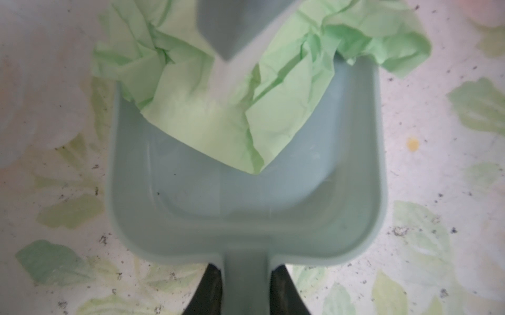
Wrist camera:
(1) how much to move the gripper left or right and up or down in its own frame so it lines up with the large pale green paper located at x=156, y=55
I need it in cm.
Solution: It's 3.9 centimetres left and 8.8 centimetres up.
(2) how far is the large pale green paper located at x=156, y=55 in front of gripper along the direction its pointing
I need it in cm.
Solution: Estimated 2.9 centimetres.
